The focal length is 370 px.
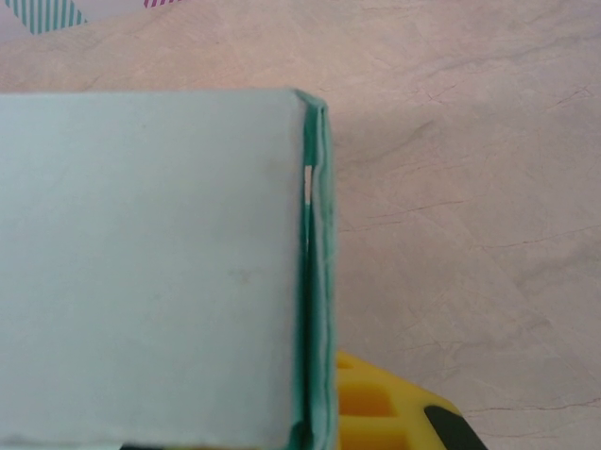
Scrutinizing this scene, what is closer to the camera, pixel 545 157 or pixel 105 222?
pixel 105 222

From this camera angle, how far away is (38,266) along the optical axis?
0.066 m

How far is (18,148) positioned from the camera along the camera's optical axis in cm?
7.4

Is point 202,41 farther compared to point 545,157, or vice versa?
point 202,41

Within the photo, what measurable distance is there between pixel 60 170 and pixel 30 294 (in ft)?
0.081

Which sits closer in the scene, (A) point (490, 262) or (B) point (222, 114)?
(B) point (222, 114)

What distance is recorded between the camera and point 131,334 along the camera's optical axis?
0.061 m

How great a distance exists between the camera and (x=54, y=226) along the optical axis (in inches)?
2.69

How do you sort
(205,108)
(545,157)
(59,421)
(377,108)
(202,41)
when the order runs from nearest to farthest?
(59,421) → (205,108) → (545,157) → (377,108) → (202,41)

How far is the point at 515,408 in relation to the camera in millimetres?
176

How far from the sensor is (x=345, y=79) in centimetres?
31.0

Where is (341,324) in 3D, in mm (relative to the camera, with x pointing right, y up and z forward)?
(24, -57, 213)

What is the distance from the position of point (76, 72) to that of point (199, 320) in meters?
0.466

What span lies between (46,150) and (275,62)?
11.88 inches

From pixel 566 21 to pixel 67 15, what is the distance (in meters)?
0.555

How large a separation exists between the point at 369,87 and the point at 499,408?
0.778 ft

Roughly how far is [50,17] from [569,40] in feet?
1.909

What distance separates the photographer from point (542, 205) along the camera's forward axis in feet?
0.725

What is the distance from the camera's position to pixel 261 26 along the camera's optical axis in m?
0.376

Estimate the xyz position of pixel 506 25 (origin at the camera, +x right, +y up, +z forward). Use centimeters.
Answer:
(16.6, 16.1, 30.0)

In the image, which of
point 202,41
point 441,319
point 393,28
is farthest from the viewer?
point 202,41

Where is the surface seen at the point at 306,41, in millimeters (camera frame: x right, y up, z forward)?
(6, 173, 348)

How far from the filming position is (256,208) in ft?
0.223
